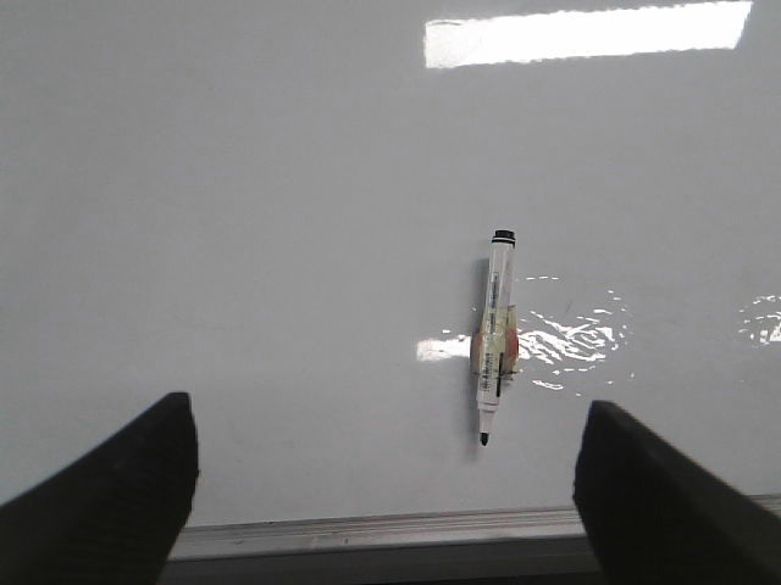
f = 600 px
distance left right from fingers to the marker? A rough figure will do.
right by 0.07 metres
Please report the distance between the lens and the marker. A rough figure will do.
roughly 0.38 metres
